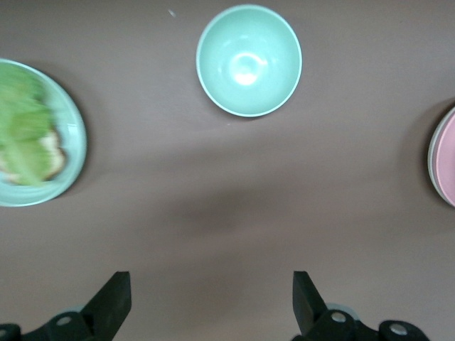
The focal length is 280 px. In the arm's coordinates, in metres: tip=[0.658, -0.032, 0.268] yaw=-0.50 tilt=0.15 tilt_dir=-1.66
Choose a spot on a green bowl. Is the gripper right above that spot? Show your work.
Green bowl: pixel (249, 60)
Where the gripper would land: (212, 175)
Error right in the picture ≈ 0.058 m
Error up in the picture ≈ 0.166 m
Picture right, in the arm's axes = (cos(yaw), sin(yaw)) = (cos(-0.50), sin(-0.50)) = (0.878, -0.479)
Picture up, in the arm's axes = (-sin(yaw), cos(yaw)) = (0.479, 0.878)
Move = error right × picture right + error up × picture up = 0.058 × (0.878, -0.479) + 0.166 × (0.479, 0.878) = (0.130, 0.118) m
New position = tip + move = (0.658, -0.032) + (0.130, 0.118) = (0.788, 0.086) m
Distance to move = √(0.130² + 0.118²) = 0.176 m
Lined up (within 0.02 m)? 0.176 ≥ 0.02, so no
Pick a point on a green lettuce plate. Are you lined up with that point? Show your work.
Green lettuce plate: pixel (75, 142)
Where the gripper would land: (212, 175)
Error right in the picture ≈ -0.195 m
Error up in the picture ≈ 0.057 m
Picture right, in the arm's axes = (cos(yaw), sin(yaw)) = (cos(-0.50), sin(-0.50)) = (0.878, -0.479)
Picture up, in the arm's axes = (-sin(yaw), cos(yaw)) = (0.479, 0.878)
Move = error right × picture right + error up × picture up = -0.195 × (0.878, -0.479) + 0.057 × (0.479, 0.878) = (-0.144, 0.143) m
New position = tip + move = (0.658, -0.032) + (-0.144, 0.143) = (0.514, 0.111) m
Distance to move = √((-0.144)² + 0.143²) = 0.203 m
Lined up (within 0.02 m)? 0.203 ≥ 0.02, so no
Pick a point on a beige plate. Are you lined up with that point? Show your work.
Beige plate: pixel (431, 153)
Where the gripper would land: (212, 175)
Error right in the picture ≈ 0.340 m
Error up in the picture ≈ 0.028 m
Picture right, in the arm's axes = (cos(yaw), sin(yaw)) = (cos(-0.50), sin(-0.50)) = (0.878, -0.479)
Picture up, in the arm's axes = (-sin(yaw), cos(yaw)) = (0.479, 0.878)
Move = error right × picture right + error up × picture up = 0.340 × (0.878, -0.479) + 0.028 × (0.479, 0.878) = (0.312, -0.138) m
New position = tip + move = (0.658, -0.032) + (0.312, -0.138) = (0.970, -0.170) m
Distance to move = √(0.312² + (-0.138)²) = 0.341 m
Lined up (within 0.02 m)? 0.341 ≥ 0.02, so no
